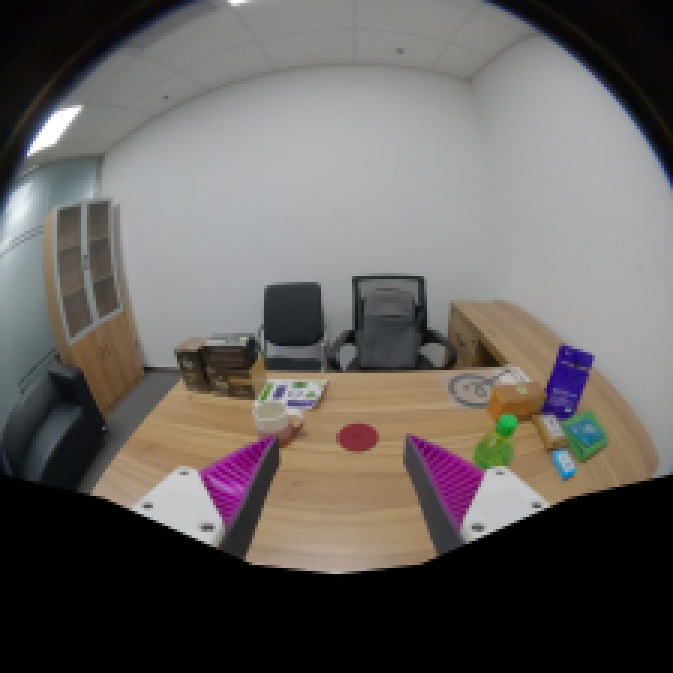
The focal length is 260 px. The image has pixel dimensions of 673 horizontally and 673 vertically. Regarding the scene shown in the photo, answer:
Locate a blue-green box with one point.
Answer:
(581, 437)

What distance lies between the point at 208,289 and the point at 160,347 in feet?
2.843

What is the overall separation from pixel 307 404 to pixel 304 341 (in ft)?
3.173

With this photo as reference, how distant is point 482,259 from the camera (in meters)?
1.619

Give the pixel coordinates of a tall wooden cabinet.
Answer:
[97, 301]

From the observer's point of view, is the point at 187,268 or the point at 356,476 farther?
the point at 187,268

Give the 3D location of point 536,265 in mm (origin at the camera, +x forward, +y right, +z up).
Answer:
(1092, 1089, 380)

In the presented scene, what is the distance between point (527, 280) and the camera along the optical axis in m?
1.204

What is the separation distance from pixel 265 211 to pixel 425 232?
1085 millimetres

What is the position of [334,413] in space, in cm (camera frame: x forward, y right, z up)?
(63.2, -0.8, -19.3)

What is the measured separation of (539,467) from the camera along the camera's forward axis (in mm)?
370

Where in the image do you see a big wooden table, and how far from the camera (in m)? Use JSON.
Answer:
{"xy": [331, 482], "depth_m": 0.437}

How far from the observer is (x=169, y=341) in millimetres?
2059

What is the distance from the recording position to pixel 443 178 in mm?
1429

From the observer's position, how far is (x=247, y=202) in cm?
158.1

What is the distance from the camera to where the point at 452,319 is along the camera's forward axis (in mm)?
1424

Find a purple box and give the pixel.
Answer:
(569, 383)

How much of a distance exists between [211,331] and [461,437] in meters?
1.994

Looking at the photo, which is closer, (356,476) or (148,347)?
(356,476)

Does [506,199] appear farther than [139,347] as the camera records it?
No

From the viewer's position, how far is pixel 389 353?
4.374 feet
